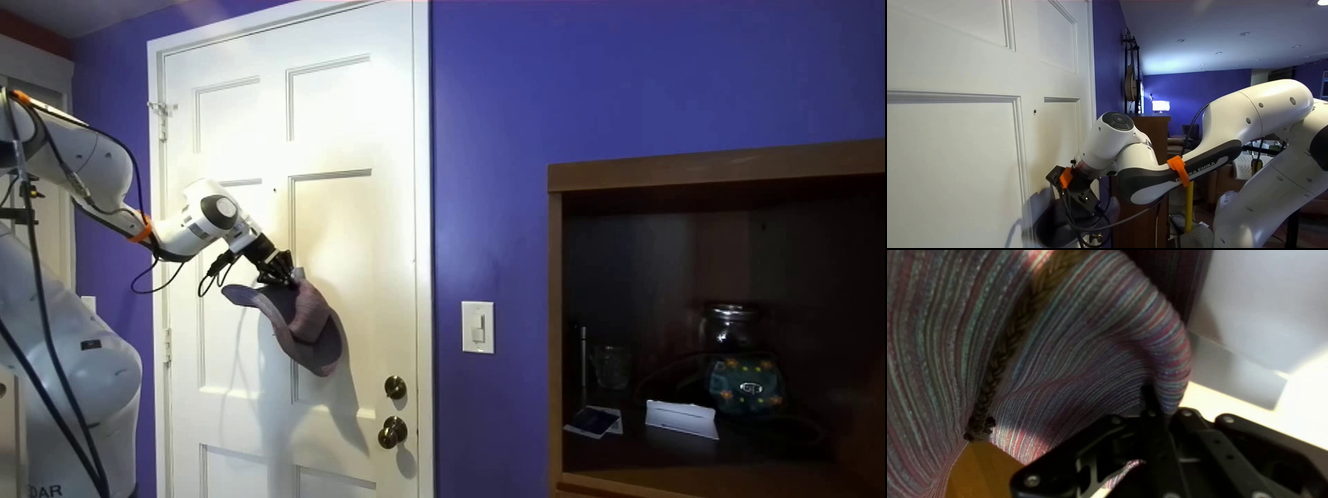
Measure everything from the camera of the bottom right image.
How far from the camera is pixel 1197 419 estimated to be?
12.2cm

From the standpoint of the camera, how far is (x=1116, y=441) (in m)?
0.115

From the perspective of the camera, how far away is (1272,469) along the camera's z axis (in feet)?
0.340

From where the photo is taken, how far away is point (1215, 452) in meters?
0.091

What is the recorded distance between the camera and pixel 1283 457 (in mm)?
99

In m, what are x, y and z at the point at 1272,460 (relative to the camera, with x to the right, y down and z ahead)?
(0.066, 0.034, 0.103)

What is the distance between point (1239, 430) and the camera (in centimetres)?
11.2

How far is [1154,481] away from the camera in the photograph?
0.075m

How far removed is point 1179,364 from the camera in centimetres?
12.0

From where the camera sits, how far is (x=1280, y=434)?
0.109 meters

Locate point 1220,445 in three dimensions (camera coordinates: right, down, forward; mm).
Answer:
(42, 26, 95)

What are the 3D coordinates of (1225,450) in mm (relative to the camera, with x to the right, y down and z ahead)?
(43, 27, 93)
